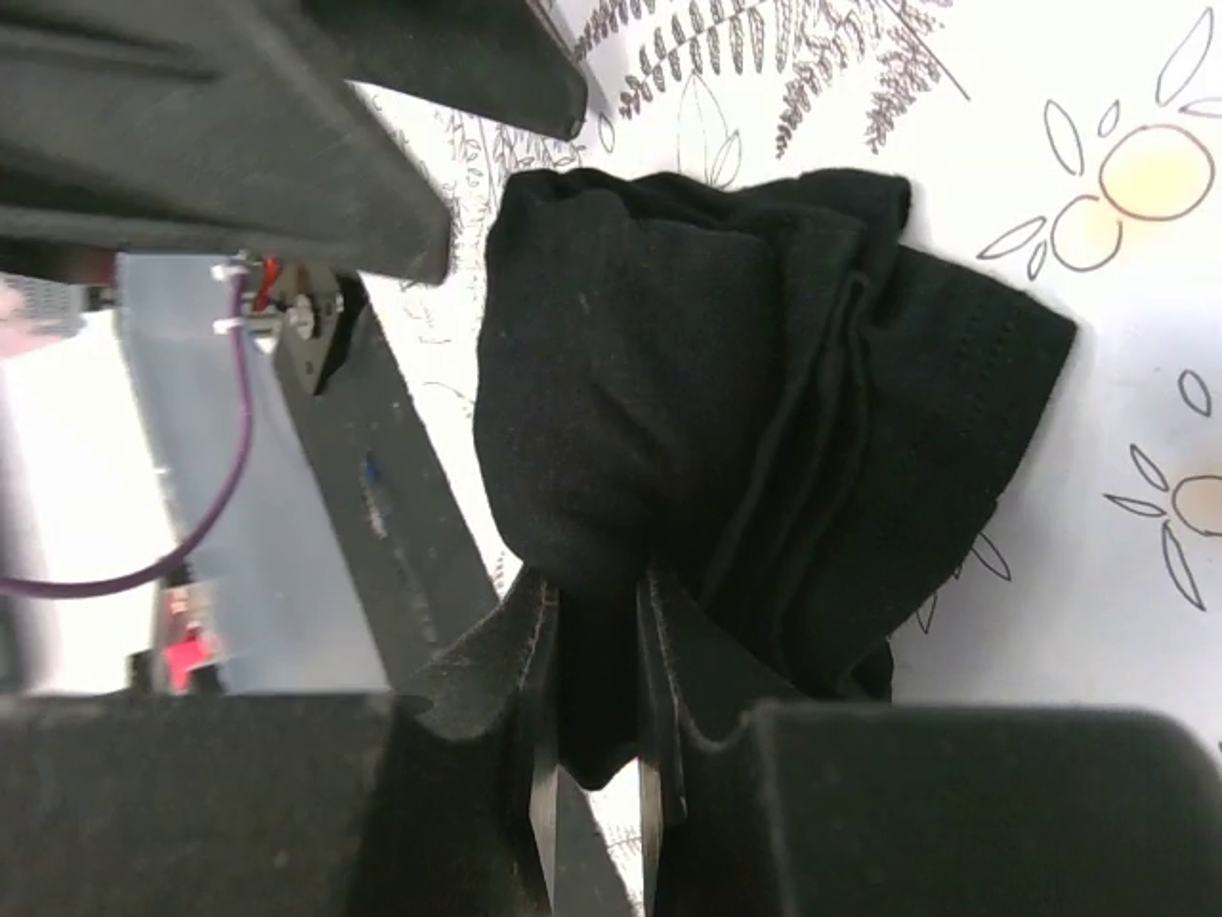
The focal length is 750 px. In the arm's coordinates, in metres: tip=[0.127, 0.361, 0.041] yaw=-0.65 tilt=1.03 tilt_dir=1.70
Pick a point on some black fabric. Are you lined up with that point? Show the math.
Black fabric: at (736, 386)
Going straight down, the gripper lands at: (703, 535)
Gap right in the image ≈ 0.034 m
Gap up in the image ≈ 0.037 m
Image right, in the arm's axes = (cos(yaw), sin(yaw)) = (cos(-0.65), sin(-0.65)) = (0.796, -0.605)
Image up, in the arm's axes = (-sin(yaw), cos(yaw)) = (0.605, 0.796)
Move = gap right * image right + gap up * image up = 0.034 * (0.796, -0.605) + 0.037 * (0.605, 0.796) = (0.049, 0.009) m
Target = tip + move = (0.127, 0.361) + (0.049, 0.009) = (0.176, 0.370) m
Length of the move = sqrt(0.049^2 + 0.009^2) = 0.050 m
Lined up (within 0.02 m)? 0.050 >= 0.02, so no
